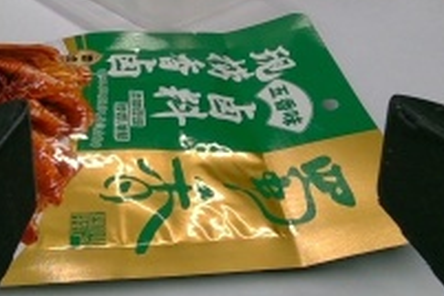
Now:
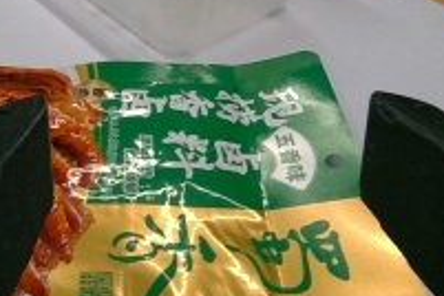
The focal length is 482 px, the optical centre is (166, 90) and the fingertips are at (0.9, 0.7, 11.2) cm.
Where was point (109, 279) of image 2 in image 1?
[101, 218]
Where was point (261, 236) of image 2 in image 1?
[261, 175]
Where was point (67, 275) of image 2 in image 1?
[57, 216]
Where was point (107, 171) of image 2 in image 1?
[97, 122]
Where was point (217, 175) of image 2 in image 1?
[211, 123]
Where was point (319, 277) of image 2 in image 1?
[323, 206]
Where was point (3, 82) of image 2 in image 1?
out of view
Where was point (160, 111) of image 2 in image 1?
[149, 71]
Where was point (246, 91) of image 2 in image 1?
[236, 53]
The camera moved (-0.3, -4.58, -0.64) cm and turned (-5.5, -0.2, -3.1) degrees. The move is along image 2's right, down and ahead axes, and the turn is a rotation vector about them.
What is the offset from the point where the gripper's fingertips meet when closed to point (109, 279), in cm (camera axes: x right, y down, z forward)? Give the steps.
Same point in image 1: (101, 218)
Lens distortion: small
With the camera's turn undone = (101, 218) rotated by (5.5, 0.2, 3.1) degrees = (99, 166)
Parallax in y = 166 - 279 = -113 px
Pixels from centre = 166 - 90 = 76 px
Depth = (focal length * move down - pixels from centre * move ahead) / parallax = (482 * (-4.58) - 76 * (-0.64)) / (-113) = (-2207.56 - (-48.64)) / (-113) = -2158.92 / (-113) = 19.1 cm
Right of the camera = (x - centre x) * depth / focal length = (109 - 166) * 19.1 / 482 = -2.3 cm
Down from the camera = (y - centre y) * depth / focal length = (279 - 90) * 19.1 / 482 = 7.5 cm
Offset = (right, down, depth) - fingertips = (-2.3, 7.5, 19.1) - (0.9, 0.7, 11.2) = (-3.2, 6.8, 7.9) cm
Is that point where the fingertips would close? no
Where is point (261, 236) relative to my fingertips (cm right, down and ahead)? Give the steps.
Same point in image 1: (261, 175)
Lens distortion: small
With the camera's turn undone = (261, 175) rotated by (5.5, 0.2, 3.1) degrees = (258, 133)
Parallax in y = 133 - 236 = -103 px
Pixels from centre = 133 - 90 = 43 px
Depth = (focal length * move down - pixels from centre * move ahead) / parallax = (482 * (-4.58) - 43 * (-0.64)) / (-103) = (-2207.56 - (-27.52)) / (-103) = -2180.04 / (-103) = 21.2 cm
Right of the camera = (x - centre x) * depth / focal length = (261 - 166) * 21.2 / 482 = 4.2 cm
Down from the camera = (y - centre y) * depth / focal length = (236 - 90) * 21.2 / 482 = 6.4 cm
Offset = (right, down, depth) - fingertips = (4.2, 6.4, 21.2) - (0.9, 0.7, 11.2) = (3.3, 5.7, 10.0) cm
Is that point where the fingertips would close? no
